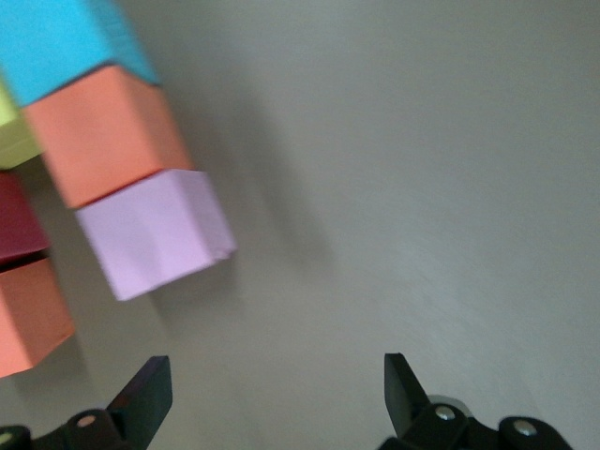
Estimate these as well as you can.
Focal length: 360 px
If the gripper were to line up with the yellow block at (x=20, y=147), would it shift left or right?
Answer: left
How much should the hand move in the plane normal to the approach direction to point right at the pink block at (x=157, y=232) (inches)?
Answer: 2.9 in to the left, 2.0 in up
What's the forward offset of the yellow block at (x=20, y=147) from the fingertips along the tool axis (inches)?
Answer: ~3.7 in
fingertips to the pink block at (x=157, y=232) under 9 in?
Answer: yes
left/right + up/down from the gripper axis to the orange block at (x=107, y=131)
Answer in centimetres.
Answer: 9.9 cm to the left, 10.8 cm up
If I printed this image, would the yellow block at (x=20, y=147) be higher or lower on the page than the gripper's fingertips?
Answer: higher
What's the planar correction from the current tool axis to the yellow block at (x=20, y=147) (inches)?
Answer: 7.0 in to the left, 4.1 in up
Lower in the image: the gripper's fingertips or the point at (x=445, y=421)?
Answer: the point at (x=445, y=421)
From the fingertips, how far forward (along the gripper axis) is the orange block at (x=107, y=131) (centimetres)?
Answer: ~5.4 cm
